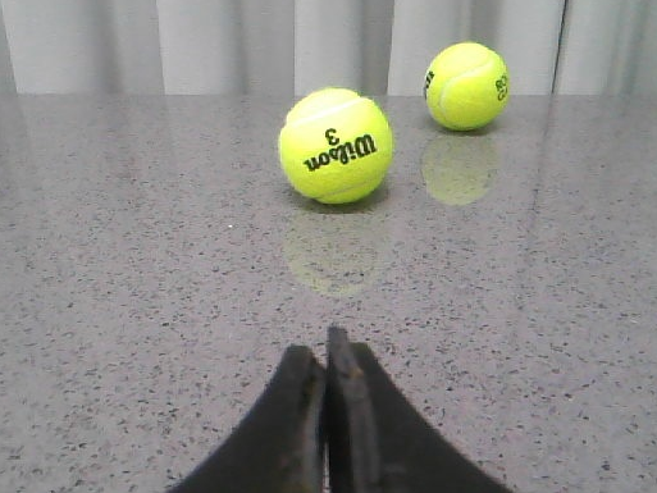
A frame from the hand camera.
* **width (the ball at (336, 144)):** 2.7 inches.
